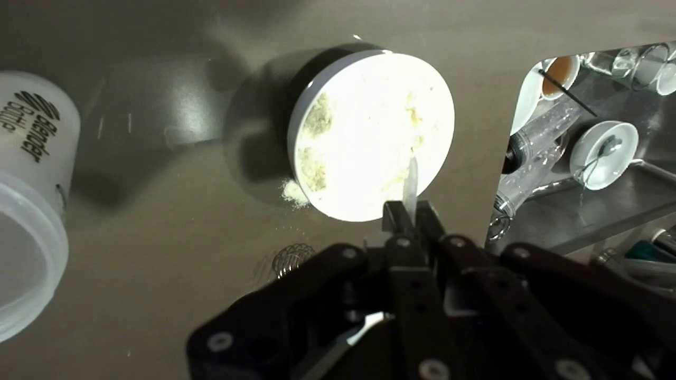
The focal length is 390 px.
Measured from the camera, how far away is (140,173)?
34.2 cm

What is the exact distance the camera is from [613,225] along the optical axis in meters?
0.91

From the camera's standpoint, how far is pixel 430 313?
0.09 metres

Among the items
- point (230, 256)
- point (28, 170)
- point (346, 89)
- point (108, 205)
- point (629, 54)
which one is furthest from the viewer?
point (629, 54)

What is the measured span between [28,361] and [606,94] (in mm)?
1030

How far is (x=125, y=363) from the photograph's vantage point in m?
0.43

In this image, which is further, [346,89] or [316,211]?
[316,211]

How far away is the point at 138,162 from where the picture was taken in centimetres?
33.7

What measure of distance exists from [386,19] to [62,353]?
46.4 centimetres

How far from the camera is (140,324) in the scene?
0.42 metres

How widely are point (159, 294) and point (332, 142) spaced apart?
250 mm

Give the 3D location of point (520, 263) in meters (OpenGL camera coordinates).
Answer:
(0.054, -0.022, -0.115)

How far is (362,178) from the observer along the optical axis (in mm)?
362

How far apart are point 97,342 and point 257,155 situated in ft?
0.85

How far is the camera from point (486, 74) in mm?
450

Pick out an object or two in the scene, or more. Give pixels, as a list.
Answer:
- wire whisk ball (292,258)
- powder spill (293,193)
- handle (411,182)

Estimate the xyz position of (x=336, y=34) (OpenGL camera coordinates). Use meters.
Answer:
(-0.004, 0.143, -0.356)

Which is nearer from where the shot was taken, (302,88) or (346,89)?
(346,89)
